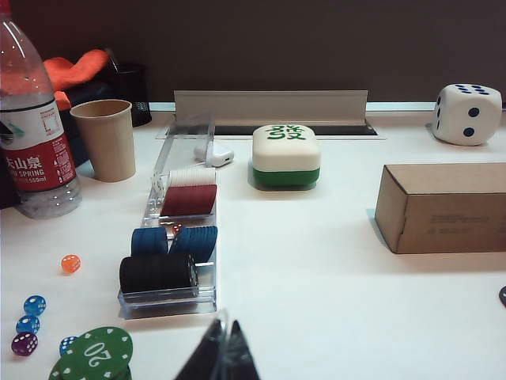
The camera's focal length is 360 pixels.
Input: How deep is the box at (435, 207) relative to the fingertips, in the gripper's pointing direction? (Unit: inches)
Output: 8.5 in
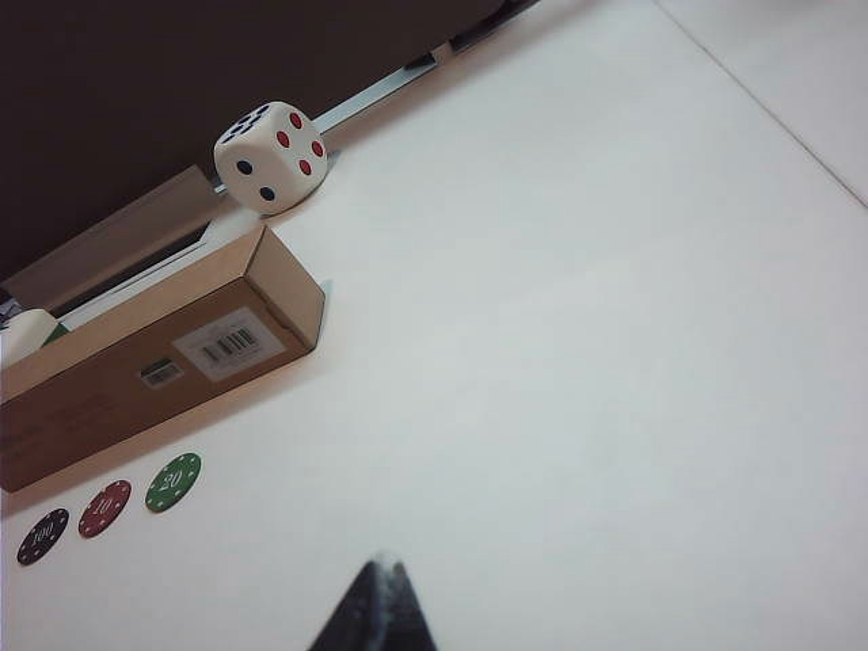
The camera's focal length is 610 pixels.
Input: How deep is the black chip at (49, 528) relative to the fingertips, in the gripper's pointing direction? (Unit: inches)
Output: 8.2 in
